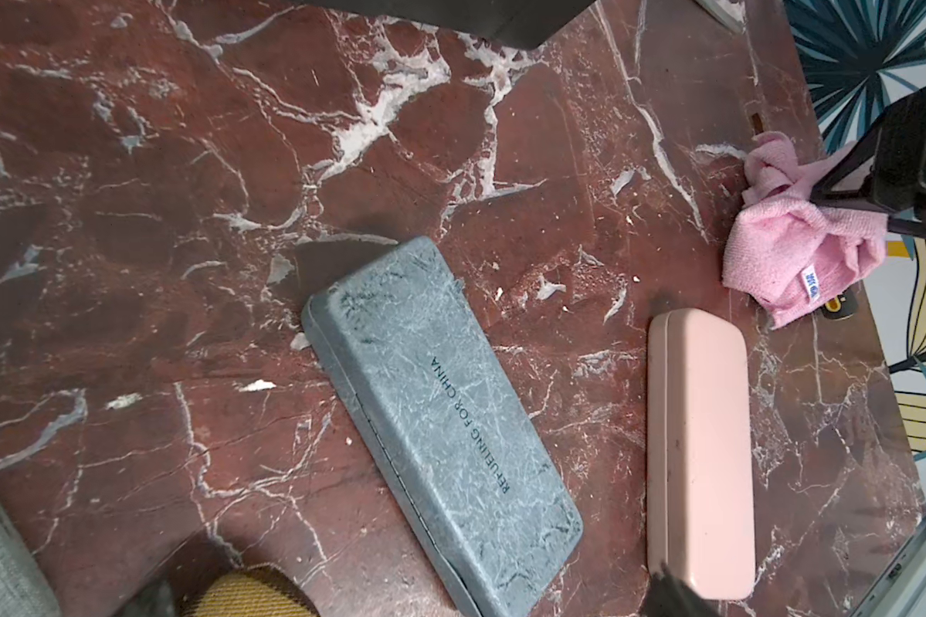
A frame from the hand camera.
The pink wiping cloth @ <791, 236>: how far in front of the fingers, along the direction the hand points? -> 12.1 inches forward.
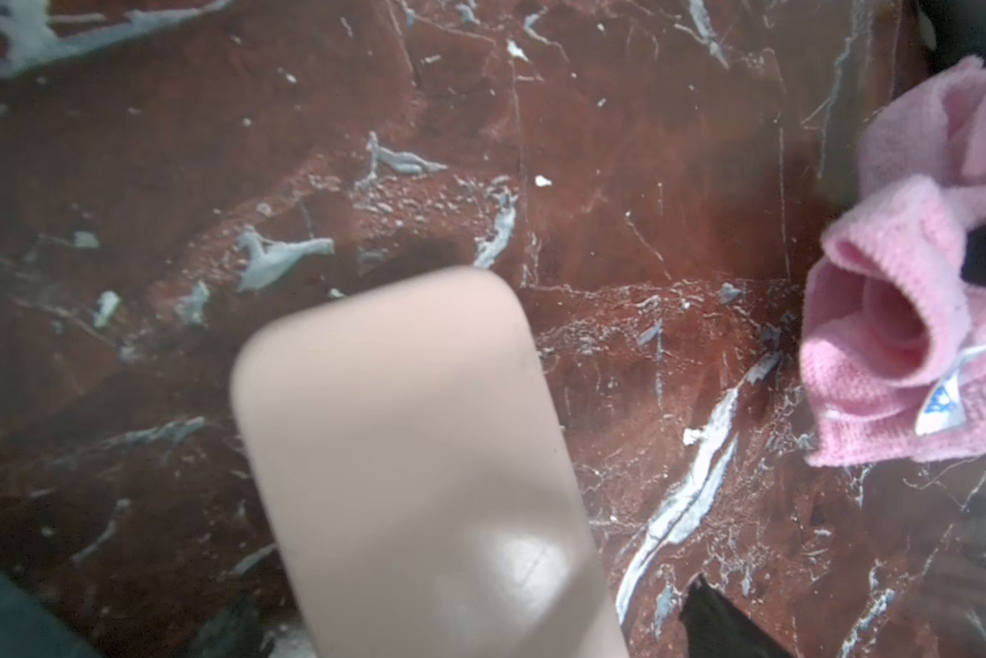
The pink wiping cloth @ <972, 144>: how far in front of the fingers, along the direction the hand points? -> 3.6 inches forward.
